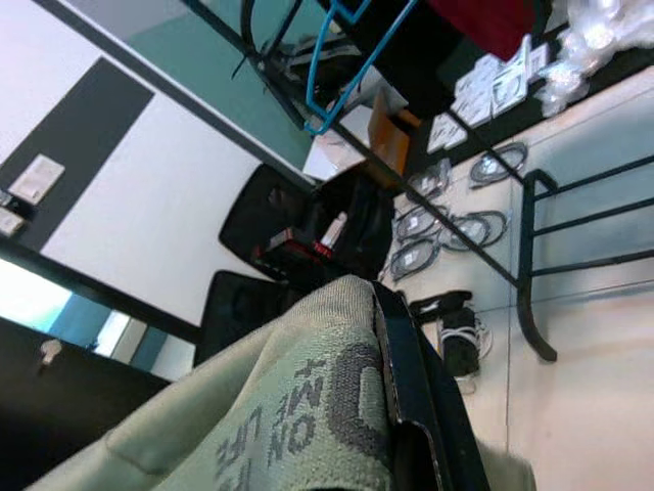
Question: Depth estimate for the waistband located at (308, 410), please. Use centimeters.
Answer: 7

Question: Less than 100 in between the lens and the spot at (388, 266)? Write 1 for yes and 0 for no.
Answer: 1

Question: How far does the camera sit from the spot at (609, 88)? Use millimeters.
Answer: 1032

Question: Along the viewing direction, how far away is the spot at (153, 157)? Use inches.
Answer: 55

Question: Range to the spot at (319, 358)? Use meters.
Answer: 0.08

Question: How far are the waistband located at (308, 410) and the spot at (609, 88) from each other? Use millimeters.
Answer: 1262

